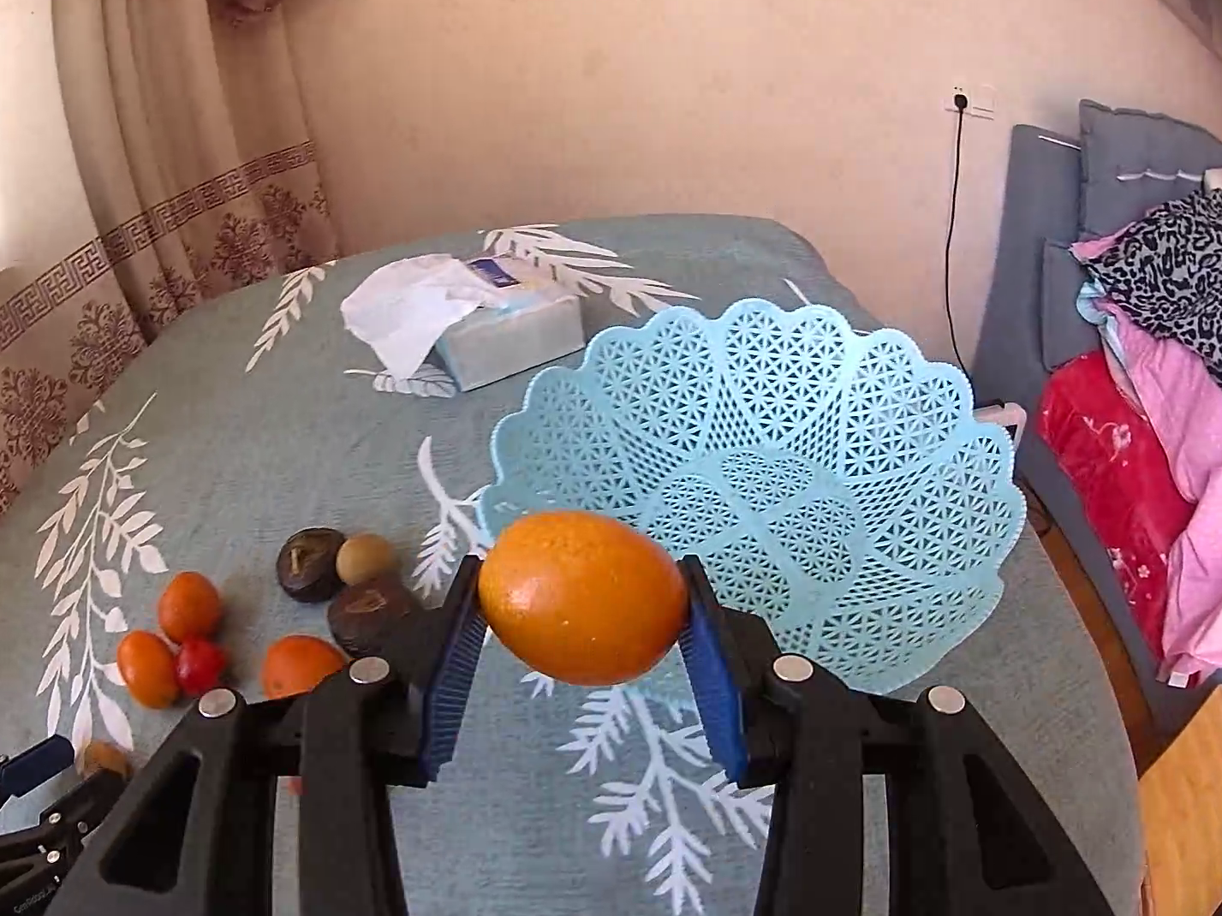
Horizontally, relative to the orange at (584,597), is the basket at (831,478) left or right in the picture?
Right
Does the orange at (584,597) measure under 0.11 meters across? Write 1 for yes and 0 for no.
1
Imagine the robot picked up the basket at (831,478) and placed it at the orange at (584,597). Would it have moved the object closer to the camera or farther from the camera?
Closer
